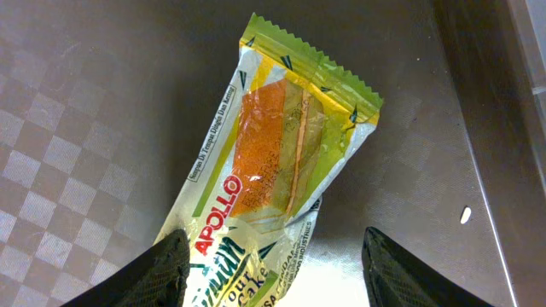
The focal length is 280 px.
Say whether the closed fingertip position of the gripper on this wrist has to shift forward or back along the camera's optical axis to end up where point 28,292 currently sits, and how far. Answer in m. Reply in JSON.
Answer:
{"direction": "forward", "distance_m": 0.020}

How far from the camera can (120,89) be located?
0.358 feet

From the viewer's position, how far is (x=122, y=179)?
11.1 centimetres

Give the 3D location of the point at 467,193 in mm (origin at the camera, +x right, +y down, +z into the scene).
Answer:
(78, 16, 109)

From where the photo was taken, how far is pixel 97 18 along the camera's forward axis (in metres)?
0.108

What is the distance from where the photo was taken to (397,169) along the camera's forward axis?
0.109 meters

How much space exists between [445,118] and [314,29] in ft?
0.202

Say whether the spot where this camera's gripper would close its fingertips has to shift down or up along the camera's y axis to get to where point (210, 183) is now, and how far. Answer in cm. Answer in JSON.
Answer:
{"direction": "up", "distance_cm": 2.5}

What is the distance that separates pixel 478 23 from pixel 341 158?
7.0 centimetres

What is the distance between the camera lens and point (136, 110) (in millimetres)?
110

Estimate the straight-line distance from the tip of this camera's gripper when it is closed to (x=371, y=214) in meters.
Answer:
0.045

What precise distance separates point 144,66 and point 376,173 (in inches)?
3.97

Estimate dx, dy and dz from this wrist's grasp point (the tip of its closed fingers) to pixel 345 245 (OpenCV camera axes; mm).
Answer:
(30, 3, 16)

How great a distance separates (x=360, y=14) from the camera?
10.6cm

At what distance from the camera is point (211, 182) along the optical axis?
0.091 m

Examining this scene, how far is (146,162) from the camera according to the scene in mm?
111

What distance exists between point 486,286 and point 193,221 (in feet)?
0.391

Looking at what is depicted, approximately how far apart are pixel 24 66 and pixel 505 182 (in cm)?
19.2

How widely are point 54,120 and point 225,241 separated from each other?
86 mm

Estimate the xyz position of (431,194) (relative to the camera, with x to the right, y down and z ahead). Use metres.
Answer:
(0.064, 0.017, 0.109)

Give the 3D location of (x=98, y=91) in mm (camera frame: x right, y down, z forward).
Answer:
(-68, -24, 109)

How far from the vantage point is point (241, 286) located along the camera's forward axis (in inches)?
3.67
